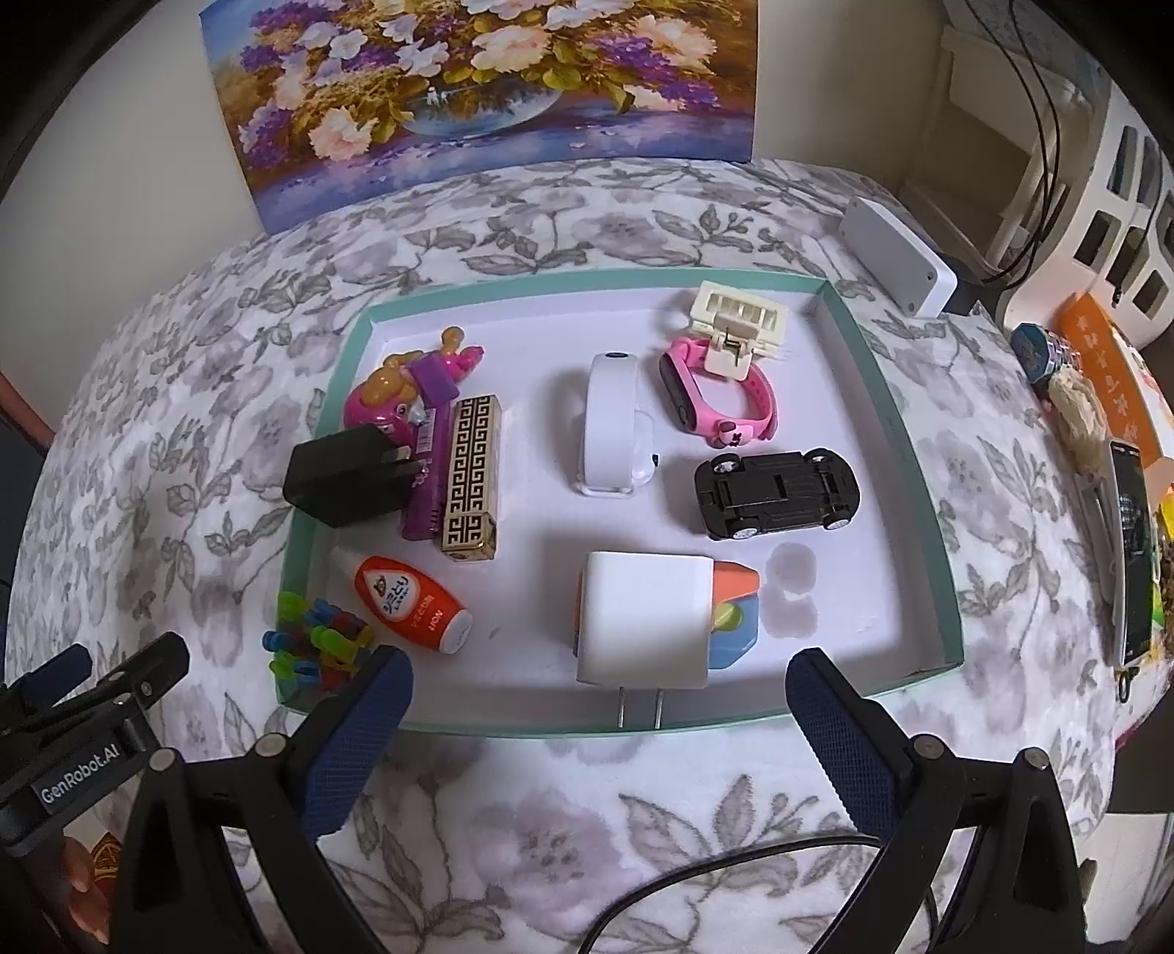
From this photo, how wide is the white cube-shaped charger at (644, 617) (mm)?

40 mm.

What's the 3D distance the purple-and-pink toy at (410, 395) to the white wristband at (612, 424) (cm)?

10.3 cm.

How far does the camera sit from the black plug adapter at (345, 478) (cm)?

16.6 cm.

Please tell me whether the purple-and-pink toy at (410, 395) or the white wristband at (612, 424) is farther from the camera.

The purple-and-pink toy.

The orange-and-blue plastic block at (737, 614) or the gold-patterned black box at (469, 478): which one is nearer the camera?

The orange-and-blue plastic block.

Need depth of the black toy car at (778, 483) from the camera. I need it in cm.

17.4 cm.

